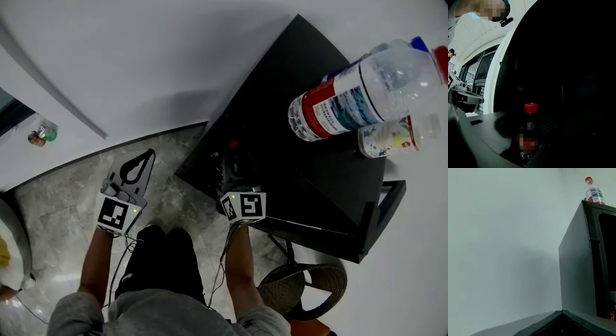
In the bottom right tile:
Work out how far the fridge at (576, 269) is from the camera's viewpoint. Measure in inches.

around 8.6 in

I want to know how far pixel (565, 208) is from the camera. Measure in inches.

around 34.8 in

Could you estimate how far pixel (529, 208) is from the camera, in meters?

around 0.476 m

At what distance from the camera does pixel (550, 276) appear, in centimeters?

around 48.7 cm

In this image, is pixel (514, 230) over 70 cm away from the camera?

no

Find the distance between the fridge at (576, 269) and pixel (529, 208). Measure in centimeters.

around 39.4 cm

